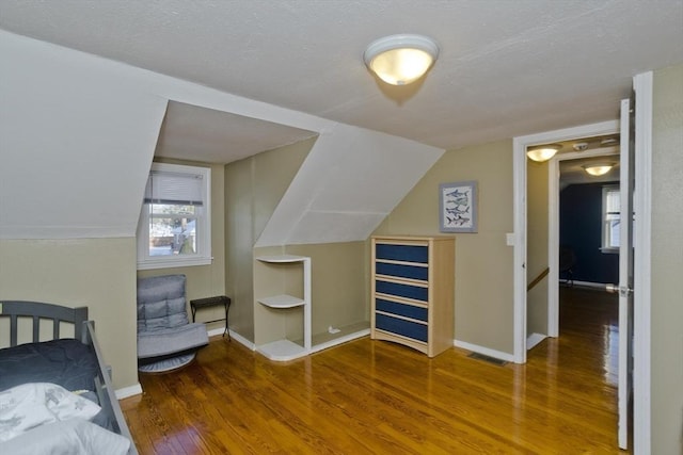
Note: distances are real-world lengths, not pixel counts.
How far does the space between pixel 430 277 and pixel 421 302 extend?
0.95 feet

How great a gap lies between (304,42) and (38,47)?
3.86 ft

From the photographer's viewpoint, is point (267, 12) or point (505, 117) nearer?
point (267, 12)

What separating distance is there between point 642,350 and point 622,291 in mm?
325

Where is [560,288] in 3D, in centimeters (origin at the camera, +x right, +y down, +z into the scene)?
(424, 118, 671)

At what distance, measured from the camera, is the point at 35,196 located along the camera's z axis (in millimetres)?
2115

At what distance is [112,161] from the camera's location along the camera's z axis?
7.01 ft

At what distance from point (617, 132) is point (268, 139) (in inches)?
109

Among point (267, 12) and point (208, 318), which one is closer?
point (267, 12)

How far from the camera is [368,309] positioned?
181 inches

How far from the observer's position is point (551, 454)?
6.56 feet

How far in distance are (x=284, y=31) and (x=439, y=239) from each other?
2518 millimetres

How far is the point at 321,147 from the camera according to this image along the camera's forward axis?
2912 millimetres

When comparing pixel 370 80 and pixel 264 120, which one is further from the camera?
pixel 264 120

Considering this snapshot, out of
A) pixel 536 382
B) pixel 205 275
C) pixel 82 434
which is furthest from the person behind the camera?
pixel 205 275

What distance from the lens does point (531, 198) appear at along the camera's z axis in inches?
153

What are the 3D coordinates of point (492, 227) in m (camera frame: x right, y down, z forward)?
(1.49, 0.00, 3.43)

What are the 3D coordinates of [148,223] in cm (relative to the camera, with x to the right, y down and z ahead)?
(-202, -4, 363)

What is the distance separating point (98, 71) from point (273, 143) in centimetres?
148

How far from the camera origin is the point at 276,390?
2760 millimetres

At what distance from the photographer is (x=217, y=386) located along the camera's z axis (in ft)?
9.25

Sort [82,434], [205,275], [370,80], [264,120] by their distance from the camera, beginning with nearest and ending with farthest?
[82,434]
[370,80]
[264,120]
[205,275]

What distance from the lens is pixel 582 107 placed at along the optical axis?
241cm
